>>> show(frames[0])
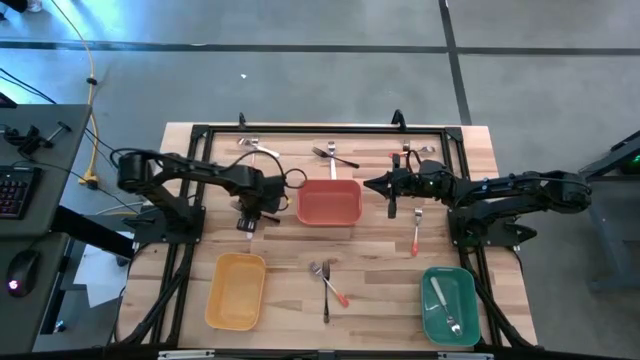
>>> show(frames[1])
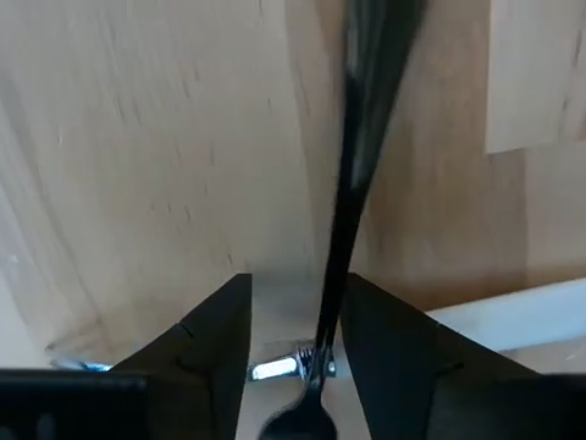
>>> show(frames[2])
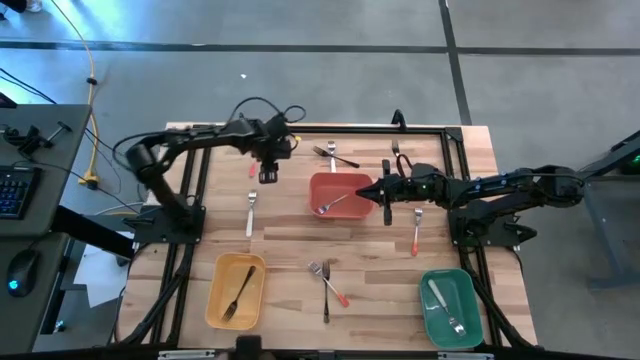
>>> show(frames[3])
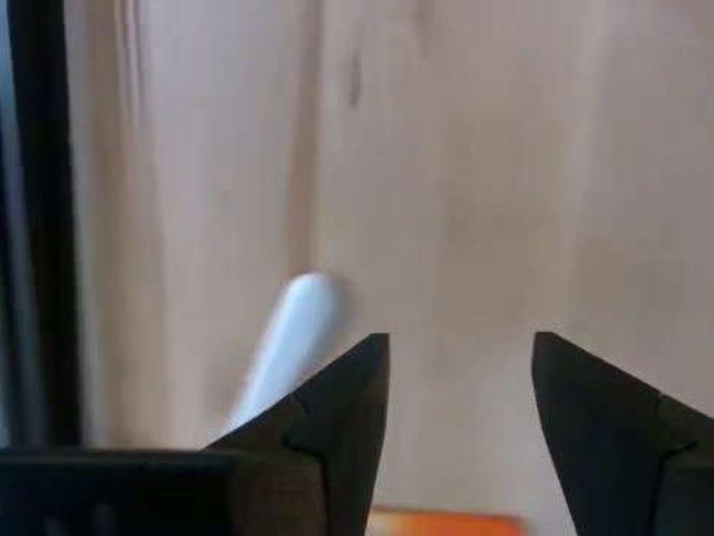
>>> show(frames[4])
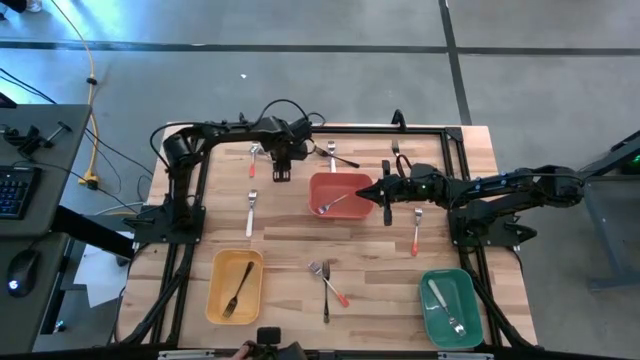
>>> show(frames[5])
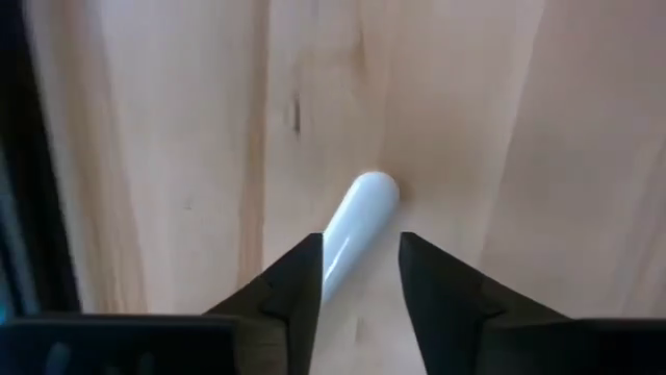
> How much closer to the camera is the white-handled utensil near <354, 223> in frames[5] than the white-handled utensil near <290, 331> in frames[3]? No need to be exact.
41mm.
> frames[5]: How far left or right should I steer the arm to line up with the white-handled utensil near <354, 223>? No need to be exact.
Left by 3mm.
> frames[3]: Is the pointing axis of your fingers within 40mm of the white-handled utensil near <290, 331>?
No.
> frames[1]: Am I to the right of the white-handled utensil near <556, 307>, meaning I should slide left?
No.
